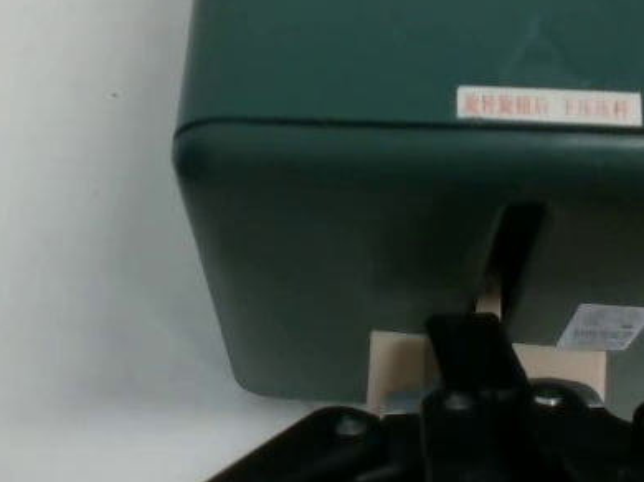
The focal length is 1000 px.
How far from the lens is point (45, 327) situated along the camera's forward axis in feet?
1.10

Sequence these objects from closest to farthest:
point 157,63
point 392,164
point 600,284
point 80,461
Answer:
point 392,164, point 600,284, point 80,461, point 157,63

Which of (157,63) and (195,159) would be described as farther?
(157,63)

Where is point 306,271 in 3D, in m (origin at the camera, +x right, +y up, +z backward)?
(-0.003, -0.007, -0.217)

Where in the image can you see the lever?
(400, 363)

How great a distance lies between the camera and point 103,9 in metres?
0.39

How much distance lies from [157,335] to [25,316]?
0.150 ft

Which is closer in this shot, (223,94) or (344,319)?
(223,94)

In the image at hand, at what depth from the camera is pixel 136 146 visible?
36.2 centimetres

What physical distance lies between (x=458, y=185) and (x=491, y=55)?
0.02 metres

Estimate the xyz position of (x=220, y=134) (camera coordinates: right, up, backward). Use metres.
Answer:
(-0.018, 0.019, -0.179)

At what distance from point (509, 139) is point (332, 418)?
61 mm

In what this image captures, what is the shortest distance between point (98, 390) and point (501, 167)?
0.19 metres

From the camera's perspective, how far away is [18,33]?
15.04 inches

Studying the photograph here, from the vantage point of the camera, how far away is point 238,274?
222 millimetres

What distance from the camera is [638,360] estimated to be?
248 mm

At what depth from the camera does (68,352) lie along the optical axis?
330 millimetres

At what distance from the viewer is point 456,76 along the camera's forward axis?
179mm
